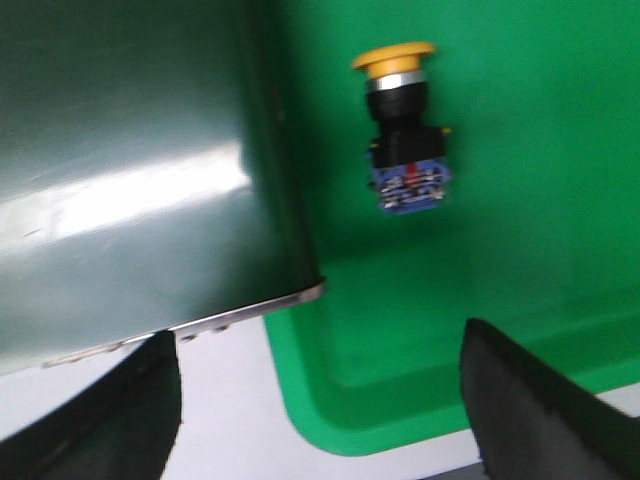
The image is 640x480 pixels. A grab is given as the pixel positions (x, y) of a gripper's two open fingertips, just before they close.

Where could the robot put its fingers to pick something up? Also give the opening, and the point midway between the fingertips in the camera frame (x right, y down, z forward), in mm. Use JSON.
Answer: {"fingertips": [[339, 146], [449, 124]], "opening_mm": 57, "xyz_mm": [39, -47, 247]}

